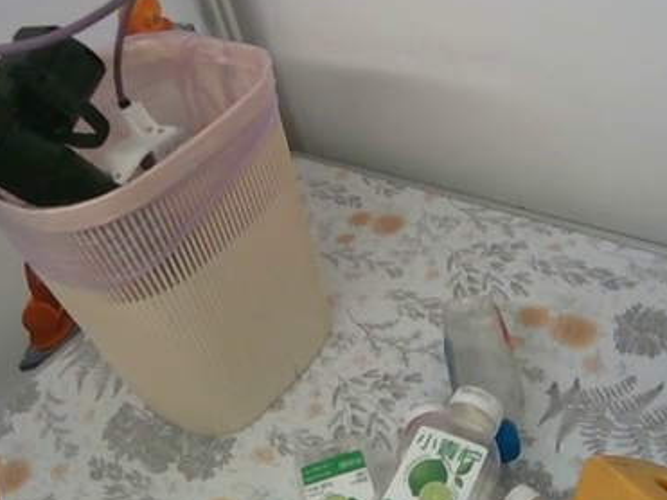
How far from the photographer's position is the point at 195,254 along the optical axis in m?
0.548

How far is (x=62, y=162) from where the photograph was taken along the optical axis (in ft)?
1.719

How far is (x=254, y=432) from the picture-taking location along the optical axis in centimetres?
67.2

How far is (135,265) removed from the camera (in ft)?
1.699

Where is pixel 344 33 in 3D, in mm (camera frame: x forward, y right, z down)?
(892, 13, -274)

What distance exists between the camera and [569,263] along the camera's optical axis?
741 millimetres

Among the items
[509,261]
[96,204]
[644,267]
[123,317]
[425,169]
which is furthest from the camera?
[425,169]

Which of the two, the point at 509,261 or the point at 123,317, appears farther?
the point at 509,261

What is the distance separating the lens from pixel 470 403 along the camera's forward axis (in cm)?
54.4

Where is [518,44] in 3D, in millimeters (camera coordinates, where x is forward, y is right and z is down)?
(735, 189, -211)

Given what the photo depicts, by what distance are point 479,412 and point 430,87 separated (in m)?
0.443

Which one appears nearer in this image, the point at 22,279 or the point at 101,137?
the point at 101,137

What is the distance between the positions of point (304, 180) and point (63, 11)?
375 millimetres

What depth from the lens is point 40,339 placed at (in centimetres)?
88.1

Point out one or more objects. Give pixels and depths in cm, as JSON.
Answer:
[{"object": "bin", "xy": [191, 274], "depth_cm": 55.3}]

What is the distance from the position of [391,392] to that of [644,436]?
0.699ft

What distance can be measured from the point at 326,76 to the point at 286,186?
38.5cm

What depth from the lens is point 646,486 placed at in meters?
0.084
